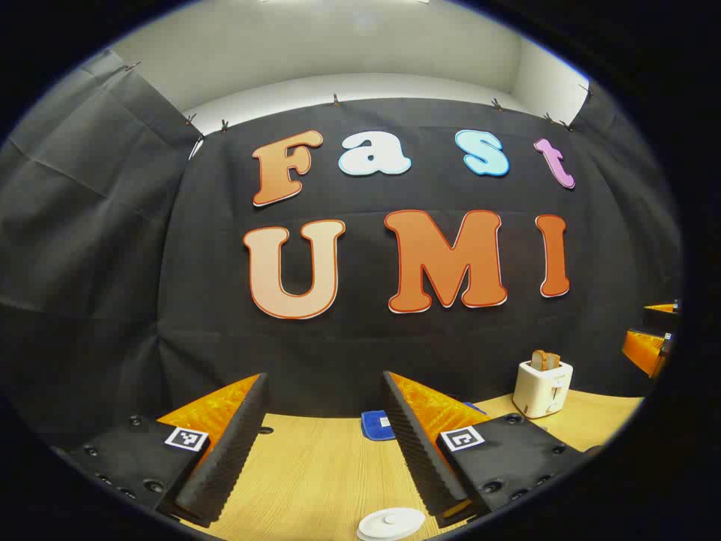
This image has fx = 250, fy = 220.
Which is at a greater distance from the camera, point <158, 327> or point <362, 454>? Point <158, 327>
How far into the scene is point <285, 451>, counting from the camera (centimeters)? About 41.6 cm
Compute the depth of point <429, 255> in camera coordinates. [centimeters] About 68.4 cm
